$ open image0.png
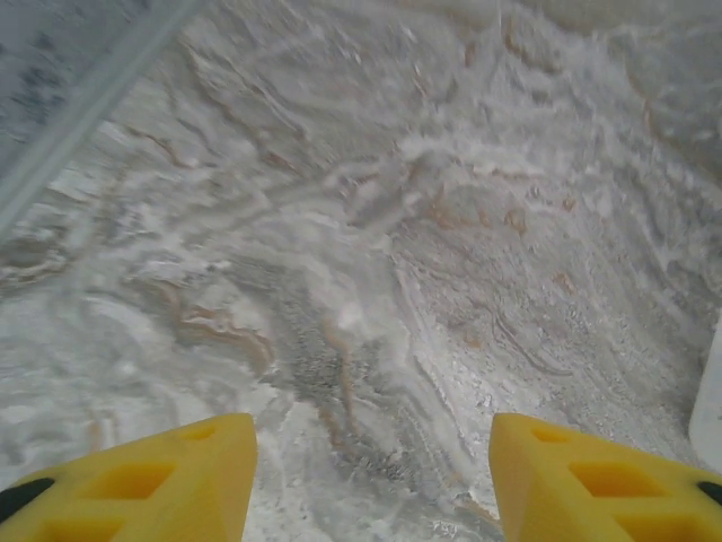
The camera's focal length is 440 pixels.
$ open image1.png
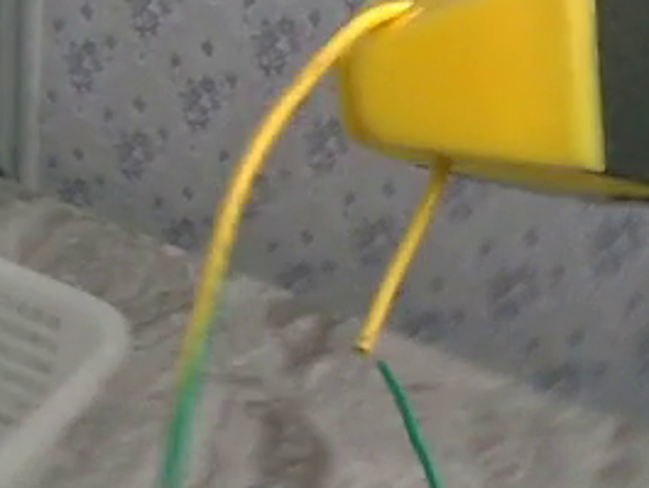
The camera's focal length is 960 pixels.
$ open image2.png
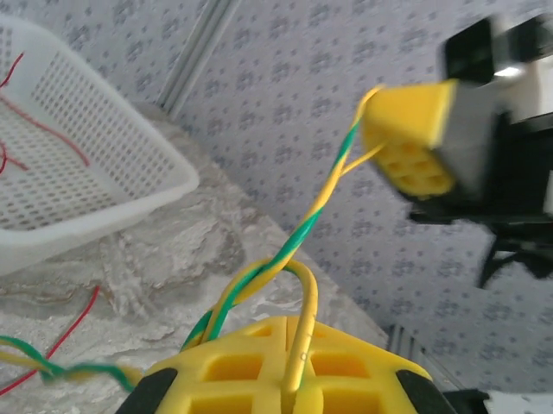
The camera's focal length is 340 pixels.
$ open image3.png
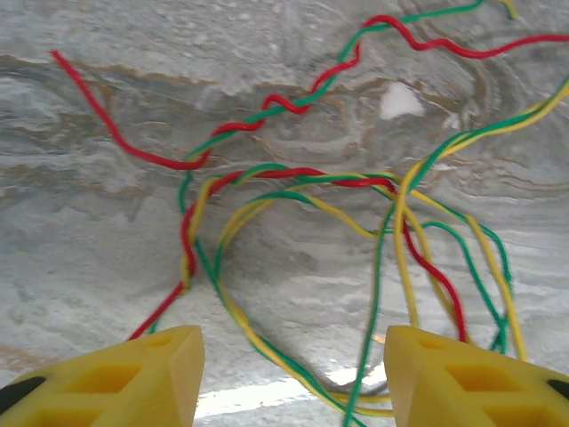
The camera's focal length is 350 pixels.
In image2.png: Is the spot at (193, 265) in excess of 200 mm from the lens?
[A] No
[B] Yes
[B]
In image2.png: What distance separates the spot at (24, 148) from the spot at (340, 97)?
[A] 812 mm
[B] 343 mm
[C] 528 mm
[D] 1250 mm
[C]
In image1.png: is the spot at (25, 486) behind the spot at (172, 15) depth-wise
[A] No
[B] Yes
[A]
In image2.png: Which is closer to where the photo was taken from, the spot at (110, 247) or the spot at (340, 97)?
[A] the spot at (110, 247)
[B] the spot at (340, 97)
[A]
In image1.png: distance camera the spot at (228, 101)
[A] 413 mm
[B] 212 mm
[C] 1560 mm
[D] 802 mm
[D]
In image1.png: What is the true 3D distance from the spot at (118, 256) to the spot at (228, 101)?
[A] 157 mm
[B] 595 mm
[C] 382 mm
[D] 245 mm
[A]
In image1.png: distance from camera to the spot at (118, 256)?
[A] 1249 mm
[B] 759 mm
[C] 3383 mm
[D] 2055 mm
[B]
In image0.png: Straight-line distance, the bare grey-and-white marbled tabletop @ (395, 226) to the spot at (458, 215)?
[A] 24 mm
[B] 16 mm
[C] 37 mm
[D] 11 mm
[C]
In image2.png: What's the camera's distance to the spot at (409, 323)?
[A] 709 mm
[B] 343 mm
[A]
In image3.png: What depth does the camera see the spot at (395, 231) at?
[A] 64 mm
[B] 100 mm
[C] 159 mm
[C]
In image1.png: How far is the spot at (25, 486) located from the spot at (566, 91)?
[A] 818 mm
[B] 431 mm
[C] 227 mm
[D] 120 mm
[B]
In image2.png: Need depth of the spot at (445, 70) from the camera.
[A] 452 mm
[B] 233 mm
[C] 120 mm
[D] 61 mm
[B]
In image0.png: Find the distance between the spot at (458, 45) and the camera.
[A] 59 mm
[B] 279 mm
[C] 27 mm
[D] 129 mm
[B]
